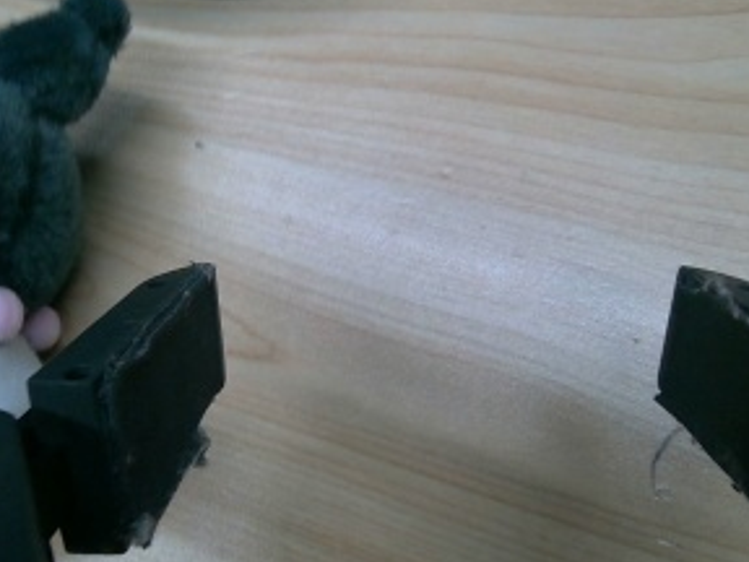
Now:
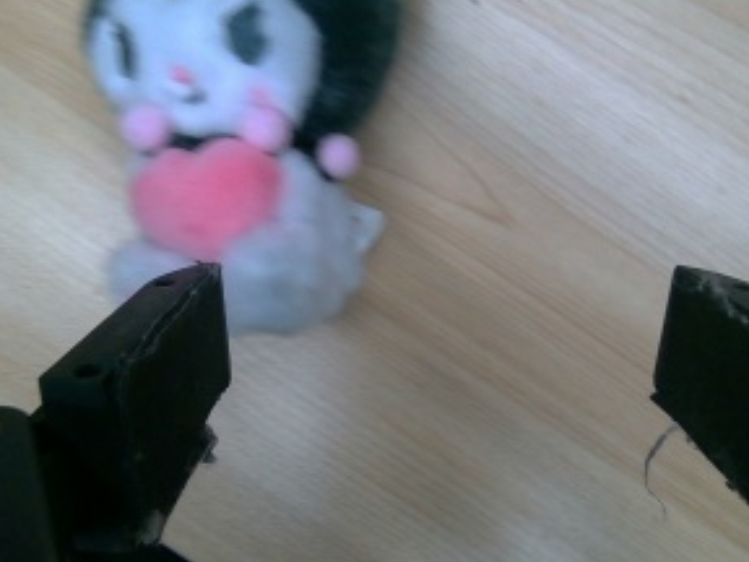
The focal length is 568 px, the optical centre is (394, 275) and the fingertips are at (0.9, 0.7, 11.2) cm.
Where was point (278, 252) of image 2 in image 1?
out of view
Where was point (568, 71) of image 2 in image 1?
[311, 182]
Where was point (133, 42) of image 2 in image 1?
out of view
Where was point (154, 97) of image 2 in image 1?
out of view
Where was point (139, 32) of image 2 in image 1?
out of view
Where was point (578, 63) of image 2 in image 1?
[321, 172]
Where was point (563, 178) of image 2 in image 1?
[331, 289]
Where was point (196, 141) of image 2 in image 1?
out of view
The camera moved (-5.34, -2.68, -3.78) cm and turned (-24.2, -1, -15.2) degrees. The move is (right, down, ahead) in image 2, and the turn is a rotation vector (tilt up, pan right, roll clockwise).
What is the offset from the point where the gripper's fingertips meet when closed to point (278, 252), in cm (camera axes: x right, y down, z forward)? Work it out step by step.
In image 1: out of view, so can't triangulate
Depth by eye ≈ 11.0 cm
Right of the camera = (x − centre x) × depth ÷ focal length = (278 − 394) × 11.0 ÷ 568 = -2.2 cm
Down from the camera = (y − centre y) × depth ÷ focal length = (252 − 275) × 11.0 ÷ 568 = -0.4 cm
Offset = (right, down, depth) − fingertips = (-2.2, -0.4, 11.0) − (0.9, 0.7, 11.2) = (-3.1, -1.1, -0.2) cm
Between the fingers? maybe
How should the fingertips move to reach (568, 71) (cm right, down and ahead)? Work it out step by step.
In image 1: (311, 182)
Lens distortion: small
Without the rotation = (311, 182) rotated by (24.2, 1, 15.2) degrees = (375, -120)
Parallax in x = 375 − 568 = -193 px
Pixels from centre = 375 − 394 = -19 px
Depth = (focal length × move right − pixels from centre × move ahead) ÷ parallax = (568 × (-5.34) − (-19) × (-3.78)) ÷ (-193) = (-3033.12 − 71.82) ÷ (-193) = -3104.94 ÷ (-193) = 16.1 cm
Right of the camera = (x − centre x) × depth ÷ focal length = (568 − 394) × 16.1 ÷ 568 = 4.9 cm
Down from the camera = (y − centre y) × depth ÷ focal length = (71 − 275) × 16.1 ÷ 568 = -5.8 cm
Offset = (right, down, depth) − fingertips = (4.9, -5.8, 16.1) − (0.9, 0.7, 11.2) = (4.0, -6.5, 4.9) cm
Between the fingers? no
